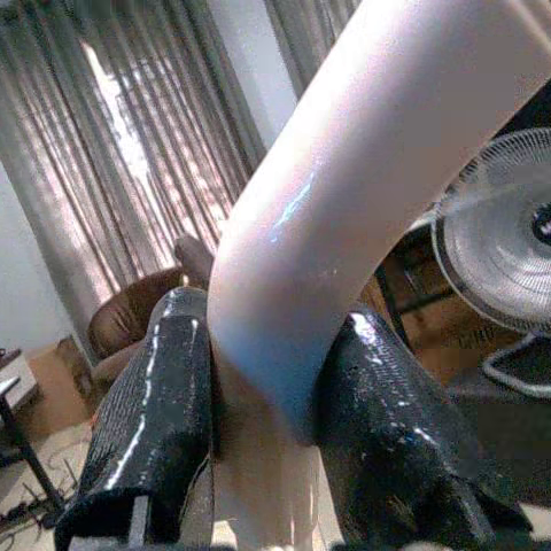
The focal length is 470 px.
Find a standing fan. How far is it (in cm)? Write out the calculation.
Pixel: (530, 247)
Endpoints: (509, 134), (509, 386)
Size in the image = 386 − 134 = 252 px
Physical size ≈ 52.2 cm
Depth = focal length × physical size ÷ size in the image = 470 × 52.2 ÷ 252 = 97.4 cm
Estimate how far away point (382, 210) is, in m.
0.063
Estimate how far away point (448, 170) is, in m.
0.063
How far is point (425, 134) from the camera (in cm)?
6.0
